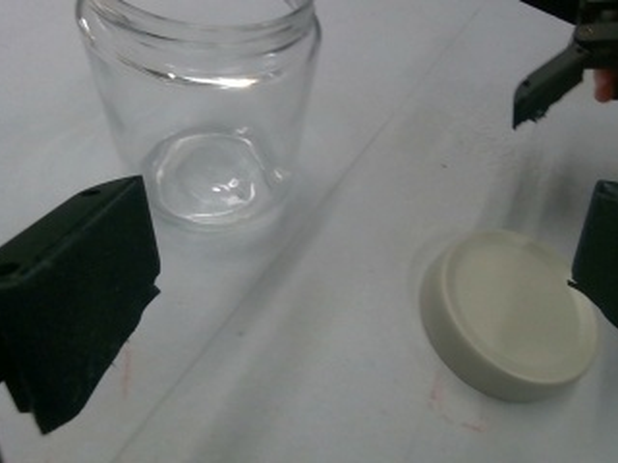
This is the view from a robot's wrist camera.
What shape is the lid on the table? Round, like a flat disc
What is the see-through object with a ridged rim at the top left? A clear jar
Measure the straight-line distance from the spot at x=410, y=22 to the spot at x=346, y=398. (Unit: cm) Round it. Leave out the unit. 33
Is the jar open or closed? The jar is open.
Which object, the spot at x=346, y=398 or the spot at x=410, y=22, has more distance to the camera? spot at x=410, y=22
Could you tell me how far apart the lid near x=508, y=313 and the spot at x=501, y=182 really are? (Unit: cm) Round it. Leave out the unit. 11
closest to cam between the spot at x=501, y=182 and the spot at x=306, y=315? spot at x=306, y=315
